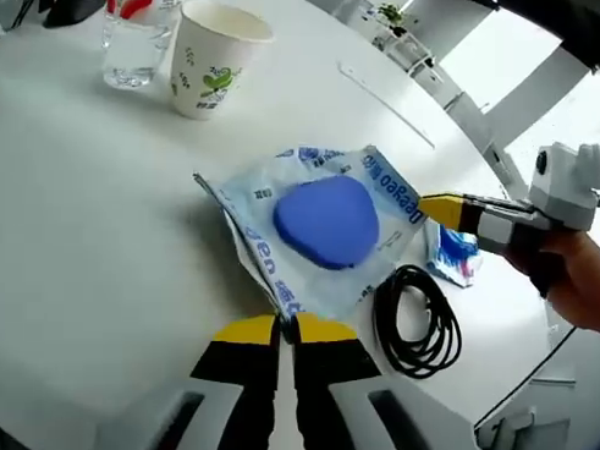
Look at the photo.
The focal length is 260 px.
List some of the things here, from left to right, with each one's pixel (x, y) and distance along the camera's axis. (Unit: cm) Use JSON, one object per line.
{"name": "paper cup", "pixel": [216, 44], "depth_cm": 13.2}
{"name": "blue rounded object", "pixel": [332, 221], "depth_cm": 19.0}
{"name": "green potted plant", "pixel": [390, 12], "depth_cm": 262.6}
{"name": "coiled black cable", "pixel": [441, 346], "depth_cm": 18.5}

